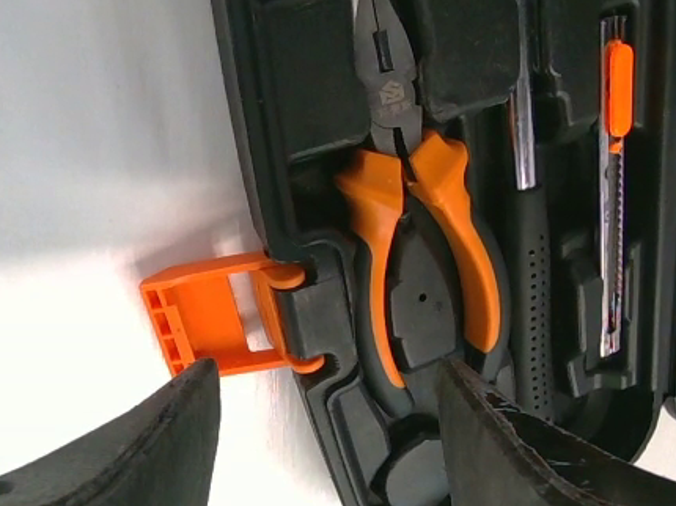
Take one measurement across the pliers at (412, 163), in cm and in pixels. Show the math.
Real span ≈ 3.9 cm
Opposite edges: (341, 172), (468, 157)
Span in the image = √((468 - 341)² + (172 - 157)²) = 128 px
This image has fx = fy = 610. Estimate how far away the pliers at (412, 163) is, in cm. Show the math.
Distance = focal length × real span / span in the image = 610 × 3.9 / 128 = 18.6 cm
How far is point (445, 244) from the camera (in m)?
0.20
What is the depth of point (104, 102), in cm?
16.2
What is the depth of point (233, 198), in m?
0.18
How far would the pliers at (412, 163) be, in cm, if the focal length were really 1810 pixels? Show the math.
Distance = focal length × real span / span in the image = 1810 × 3.9 / 128 = 55.1 cm
